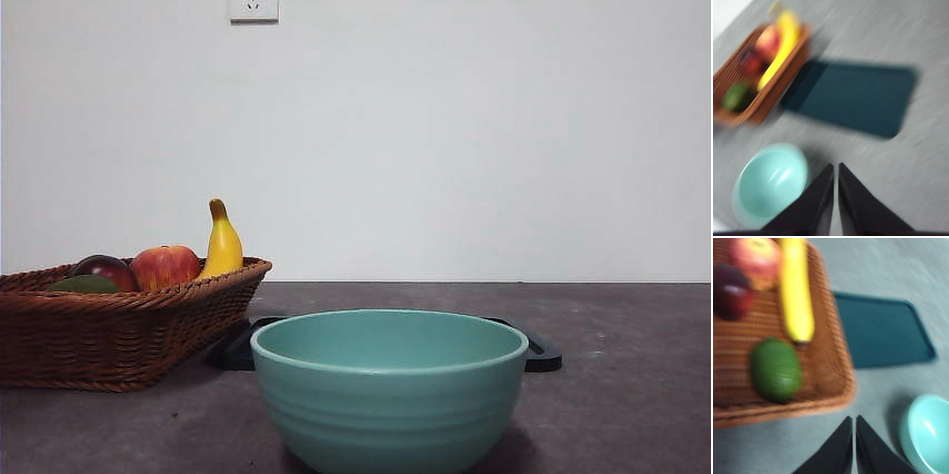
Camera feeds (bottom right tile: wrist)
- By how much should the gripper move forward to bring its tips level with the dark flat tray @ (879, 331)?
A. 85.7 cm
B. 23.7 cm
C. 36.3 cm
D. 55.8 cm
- C. 36.3 cm
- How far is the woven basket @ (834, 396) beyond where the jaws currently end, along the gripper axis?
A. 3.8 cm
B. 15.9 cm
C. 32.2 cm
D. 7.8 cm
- B. 15.9 cm
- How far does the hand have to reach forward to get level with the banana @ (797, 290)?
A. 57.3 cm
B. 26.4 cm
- B. 26.4 cm
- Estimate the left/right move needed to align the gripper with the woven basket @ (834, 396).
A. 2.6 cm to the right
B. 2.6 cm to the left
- B. 2.6 cm to the left
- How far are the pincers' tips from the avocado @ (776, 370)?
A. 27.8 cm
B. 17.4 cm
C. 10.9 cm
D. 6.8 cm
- B. 17.4 cm
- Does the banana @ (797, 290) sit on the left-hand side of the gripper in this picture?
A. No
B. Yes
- B. Yes
